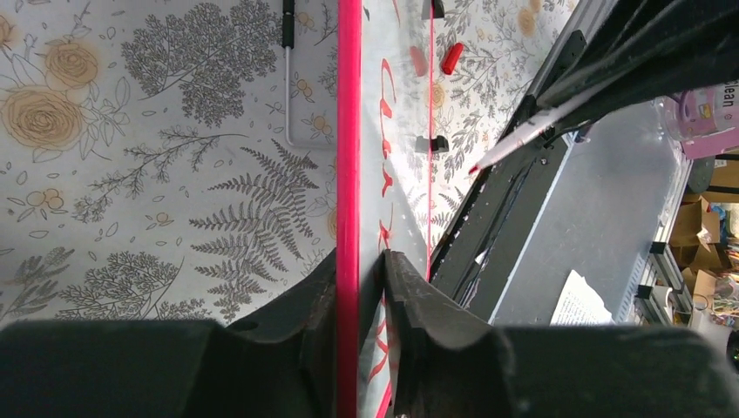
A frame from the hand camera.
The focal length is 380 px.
left shift needed to align gripper with the red marker @ column 455, row 51? Format: JSON

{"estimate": false}

how far forward must the claw go to be level with the red marker @ column 455, row 51
Use mm. Format: JSON

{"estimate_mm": 346}

